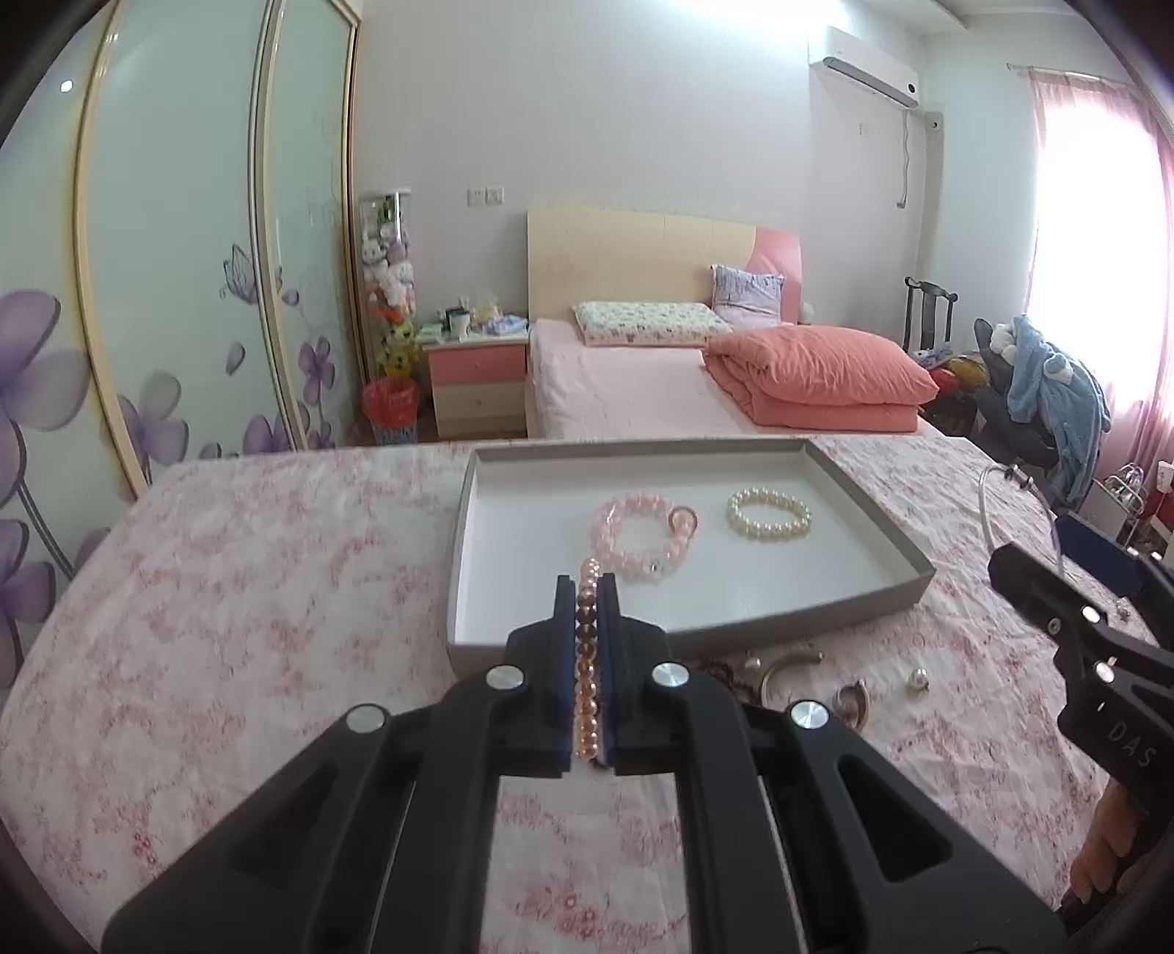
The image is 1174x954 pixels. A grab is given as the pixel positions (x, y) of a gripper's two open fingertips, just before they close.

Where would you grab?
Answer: [[588, 516], [699, 545]]

